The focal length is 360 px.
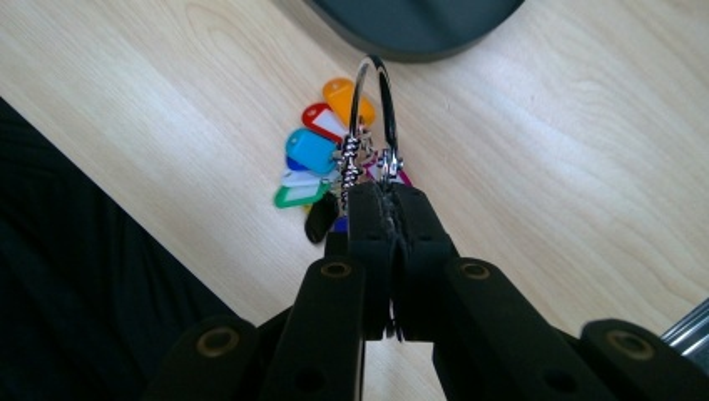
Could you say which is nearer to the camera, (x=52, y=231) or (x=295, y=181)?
(x=295, y=181)

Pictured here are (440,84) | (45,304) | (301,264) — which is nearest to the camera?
(440,84)

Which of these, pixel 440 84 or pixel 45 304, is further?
pixel 45 304

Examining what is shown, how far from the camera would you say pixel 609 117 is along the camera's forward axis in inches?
9.60

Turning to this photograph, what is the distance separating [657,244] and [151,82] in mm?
374

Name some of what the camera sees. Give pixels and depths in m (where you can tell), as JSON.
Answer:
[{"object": "ring", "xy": [373, 99]}, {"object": "tags", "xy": [313, 156], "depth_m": 0.241}]

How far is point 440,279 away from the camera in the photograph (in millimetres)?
76

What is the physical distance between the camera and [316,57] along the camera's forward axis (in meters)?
0.244

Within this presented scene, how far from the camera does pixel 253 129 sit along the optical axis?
253mm

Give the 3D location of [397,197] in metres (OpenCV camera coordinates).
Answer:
(0.013, -0.001, 0.113)

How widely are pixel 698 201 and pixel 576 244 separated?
0.283 feet

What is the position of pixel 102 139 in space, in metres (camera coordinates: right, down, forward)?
(-0.179, -0.043, 0.257)

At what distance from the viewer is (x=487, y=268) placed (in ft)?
0.250

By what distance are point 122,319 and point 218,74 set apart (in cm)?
21.1

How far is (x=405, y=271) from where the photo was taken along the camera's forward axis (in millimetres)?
81

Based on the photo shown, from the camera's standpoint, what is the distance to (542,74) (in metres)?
0.241

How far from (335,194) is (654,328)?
9.99 inches

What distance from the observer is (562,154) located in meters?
0.248
